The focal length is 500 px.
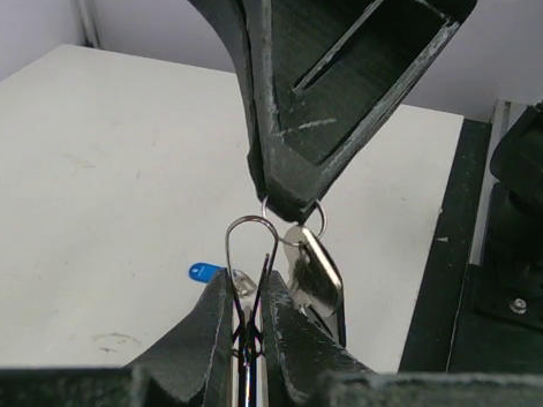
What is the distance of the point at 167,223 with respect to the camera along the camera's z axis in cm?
54.0

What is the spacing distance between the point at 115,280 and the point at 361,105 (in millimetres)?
386

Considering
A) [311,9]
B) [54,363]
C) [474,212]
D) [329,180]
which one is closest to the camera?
[329,180]

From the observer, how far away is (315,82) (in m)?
0.153

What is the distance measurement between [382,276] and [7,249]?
1.258ft

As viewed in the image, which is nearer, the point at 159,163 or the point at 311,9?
the point at 311,9

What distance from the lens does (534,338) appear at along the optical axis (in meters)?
0.428

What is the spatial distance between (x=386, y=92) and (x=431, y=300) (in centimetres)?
35.4

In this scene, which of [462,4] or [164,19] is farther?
[164,19]

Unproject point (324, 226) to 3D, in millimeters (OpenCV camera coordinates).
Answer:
(56, 25, 531)

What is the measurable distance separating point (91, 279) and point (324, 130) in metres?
0.396

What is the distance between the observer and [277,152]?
13.8cm

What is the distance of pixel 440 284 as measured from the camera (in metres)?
0.481

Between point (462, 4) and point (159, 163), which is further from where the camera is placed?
point (159, 163)

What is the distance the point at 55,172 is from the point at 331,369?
60.3 cm

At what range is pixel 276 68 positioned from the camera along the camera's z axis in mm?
152

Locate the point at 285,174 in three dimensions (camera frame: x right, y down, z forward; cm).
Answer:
(0.4, -0.8, 13.6)

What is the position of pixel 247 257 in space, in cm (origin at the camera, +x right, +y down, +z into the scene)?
(-2.5, 5.5, 50.2)

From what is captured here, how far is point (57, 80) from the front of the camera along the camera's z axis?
2.607 ft

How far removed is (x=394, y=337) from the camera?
0.430 metres

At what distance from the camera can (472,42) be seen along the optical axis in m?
0.693

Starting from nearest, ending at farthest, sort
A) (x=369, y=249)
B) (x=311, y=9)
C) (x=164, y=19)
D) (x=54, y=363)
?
(x=311, y=9) → (x=54, y=363) → (x=369, y=249) → (x=164, y=19)

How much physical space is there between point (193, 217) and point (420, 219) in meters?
0.246
